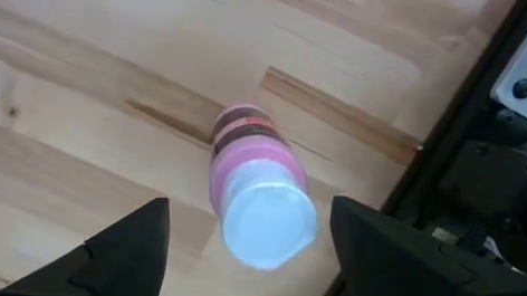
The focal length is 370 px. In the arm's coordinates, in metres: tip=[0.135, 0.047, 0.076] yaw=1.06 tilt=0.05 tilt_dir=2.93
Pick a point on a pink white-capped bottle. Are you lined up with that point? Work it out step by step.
Pink white-capped bottle: pixel (255, 196)
Spot straight below the gripper: (260, 215)
Offset right in the image ~ -0.002 m
Offset up in the image ~ 0.010 m
Image right, in the arm's axes = (cos(yaw), sin(yaw)) = (cos(1.06), sin(1.06)) = (0.489, 0.872)
Image up, in the arm's axes = (-sin(yaw), cos(yaw)) = (-0.872, 0.489)
Move = offset right * image right + offset up * image up = -0.002 * (0.489, 0.872) + 0.010 * (-0.872, 0.489) = (-0.010, 0.003) m
Goal = tip + move = (0.135, 0.047) + (-0.010, 0.003) = (0.125, 0.050) m
Length of the move = sqrt((-0.010)**2 + 0.003**2) = 0.010 m
Lined up (within 0.02 m)? 0.010 < 0.02, so yes
